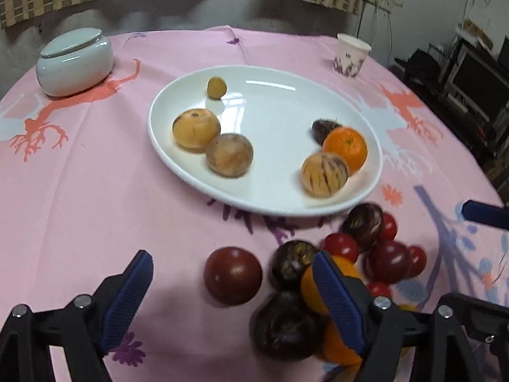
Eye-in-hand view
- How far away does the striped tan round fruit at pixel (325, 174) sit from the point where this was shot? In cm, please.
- 18.9 centimetres
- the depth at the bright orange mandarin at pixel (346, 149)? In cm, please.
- 21.2 centimetres
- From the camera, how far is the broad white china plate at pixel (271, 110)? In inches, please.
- 11.9 inches
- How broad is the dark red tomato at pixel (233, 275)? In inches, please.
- 1.4 inches
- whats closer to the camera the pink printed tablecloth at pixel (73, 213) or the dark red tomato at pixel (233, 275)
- the dark red tomato
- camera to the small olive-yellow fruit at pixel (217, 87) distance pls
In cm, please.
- 29.3 centimetres
